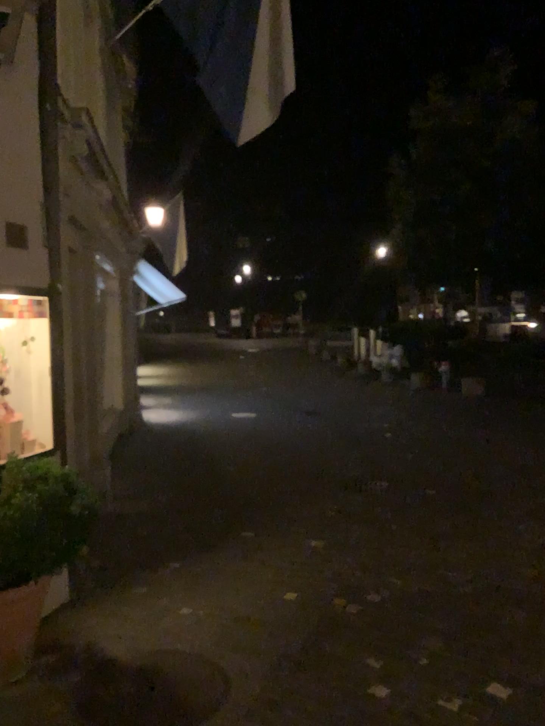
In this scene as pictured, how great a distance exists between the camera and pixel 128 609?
3.59 m

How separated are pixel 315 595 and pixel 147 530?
5.84 feet

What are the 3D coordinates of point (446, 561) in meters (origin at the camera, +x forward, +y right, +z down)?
(4.28, 1.22, 1.45)

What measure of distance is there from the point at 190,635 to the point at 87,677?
0.59 metres

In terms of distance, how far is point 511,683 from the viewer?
2.77 meters

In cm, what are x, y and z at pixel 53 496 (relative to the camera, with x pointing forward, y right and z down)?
(279, -99, 64)

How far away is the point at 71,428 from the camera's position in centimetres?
436

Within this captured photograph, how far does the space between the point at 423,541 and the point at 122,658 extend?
8.23ft

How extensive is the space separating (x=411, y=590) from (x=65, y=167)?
353cm

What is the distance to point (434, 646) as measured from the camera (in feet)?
10.2

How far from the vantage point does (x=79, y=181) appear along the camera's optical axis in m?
4.47

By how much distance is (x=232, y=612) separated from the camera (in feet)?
11.6

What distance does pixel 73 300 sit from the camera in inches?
171

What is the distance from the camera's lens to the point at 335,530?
495 cm

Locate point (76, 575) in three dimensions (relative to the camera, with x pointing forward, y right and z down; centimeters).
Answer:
(400, -127, 144)

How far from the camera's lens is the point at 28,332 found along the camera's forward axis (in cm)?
361

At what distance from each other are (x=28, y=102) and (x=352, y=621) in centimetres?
342
